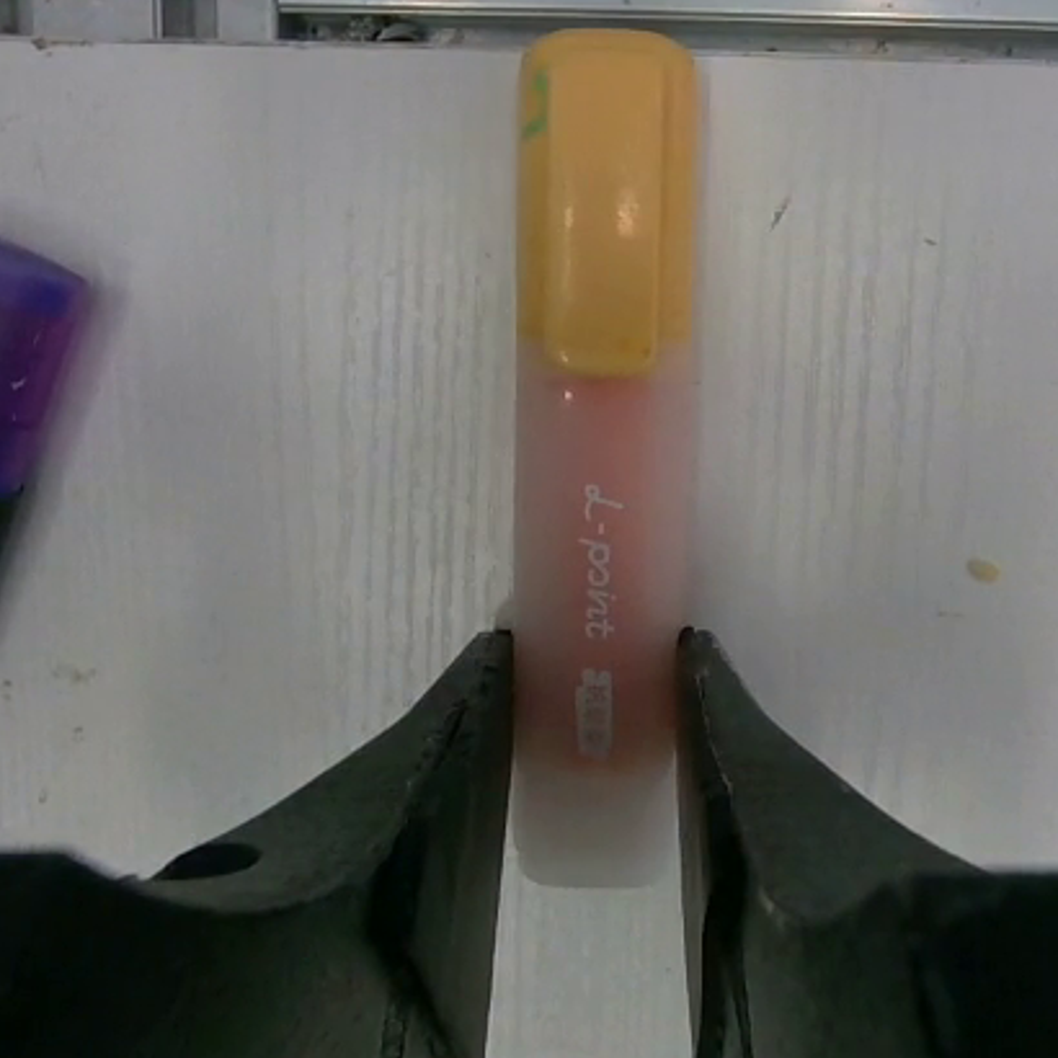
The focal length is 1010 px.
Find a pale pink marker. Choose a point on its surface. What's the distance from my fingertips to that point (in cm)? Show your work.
Where the fingertips would meet: at (611, 656), depth ~ 14.8 cm
Pale pink marker: at (607, 140), depth ~ 12.6 cm
Ahead = object depth - fingertip depth = 12.6 - 14.8 = -2.2 cm
Right of the fingertips ~ 0.1 cm
Down from the fingertips ~ -6.8 cm
Total distance = sqrt(ahead**2 + right**2 + down**2) = sqrt((-2.2)**2 + 0.1**2 + (-6.8)**2) = 7.1 cm
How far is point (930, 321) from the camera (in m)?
0.144
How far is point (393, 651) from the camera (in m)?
0.151
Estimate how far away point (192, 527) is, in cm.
14.9
